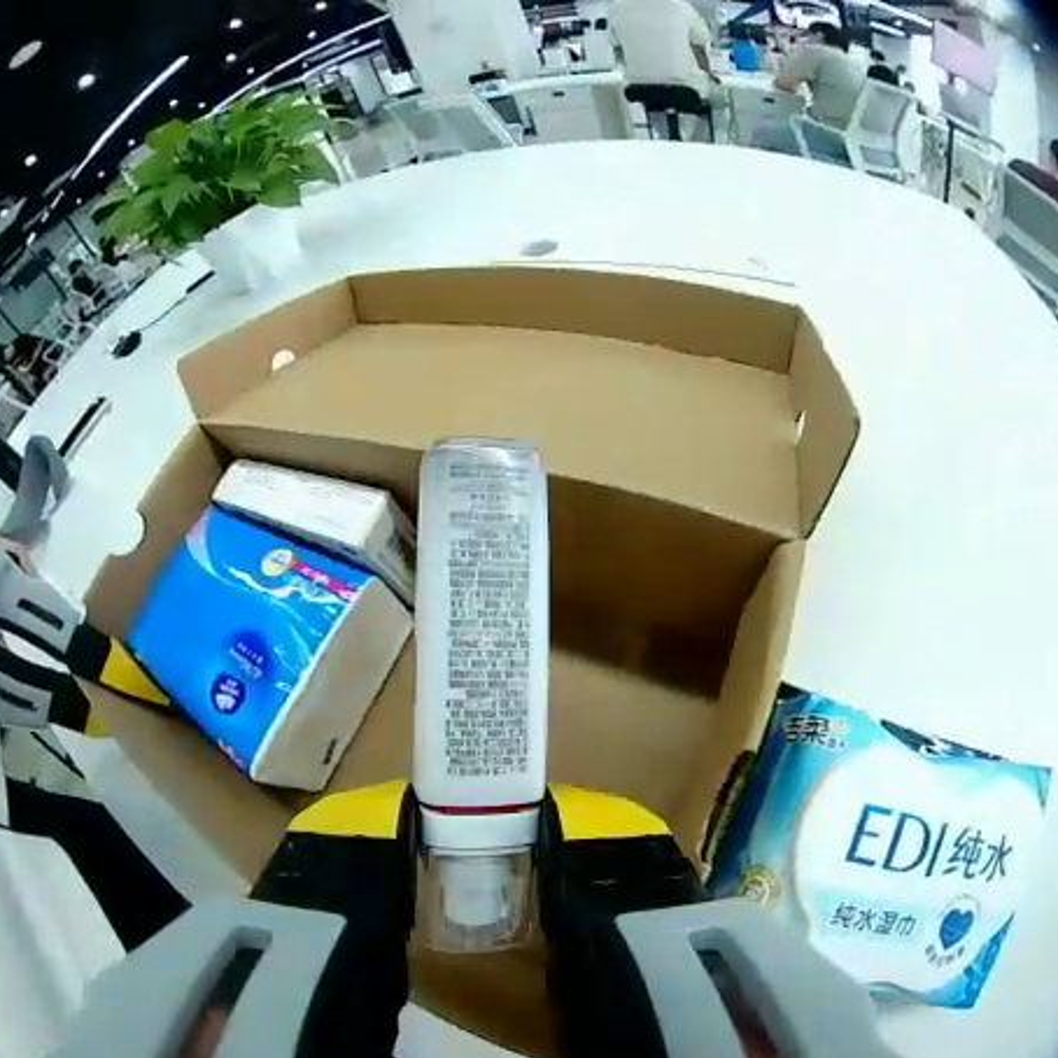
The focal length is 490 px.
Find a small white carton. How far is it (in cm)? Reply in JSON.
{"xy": [318, 499], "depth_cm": 21.4}
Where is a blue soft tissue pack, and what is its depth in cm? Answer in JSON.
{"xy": [259, 649], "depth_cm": 18.8}
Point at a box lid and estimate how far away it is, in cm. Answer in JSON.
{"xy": [574, 408], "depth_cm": 18.7}
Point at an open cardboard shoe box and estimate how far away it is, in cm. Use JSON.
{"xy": [609, 443], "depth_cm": 16.3}
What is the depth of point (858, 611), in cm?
17.7
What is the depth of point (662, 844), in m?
0.074
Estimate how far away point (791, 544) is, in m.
0.115
